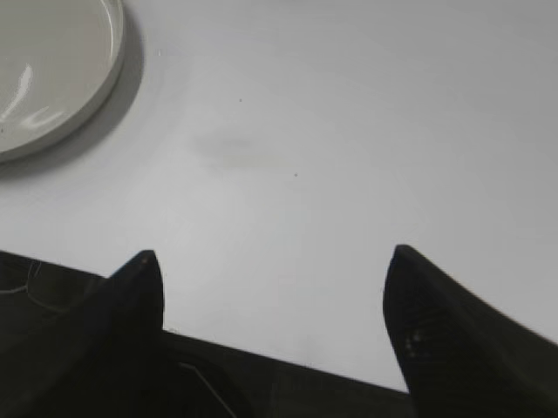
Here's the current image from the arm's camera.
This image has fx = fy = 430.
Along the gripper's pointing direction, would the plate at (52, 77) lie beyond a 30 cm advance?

no

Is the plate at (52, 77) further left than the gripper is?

yes

